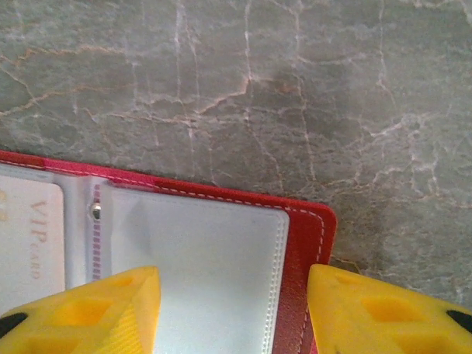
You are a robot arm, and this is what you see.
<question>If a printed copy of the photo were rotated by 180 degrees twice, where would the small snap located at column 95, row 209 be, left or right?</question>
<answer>left</answer>
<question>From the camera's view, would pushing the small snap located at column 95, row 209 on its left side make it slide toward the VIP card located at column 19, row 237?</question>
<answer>no</answer>
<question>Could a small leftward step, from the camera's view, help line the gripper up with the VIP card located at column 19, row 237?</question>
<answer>yes</answer>
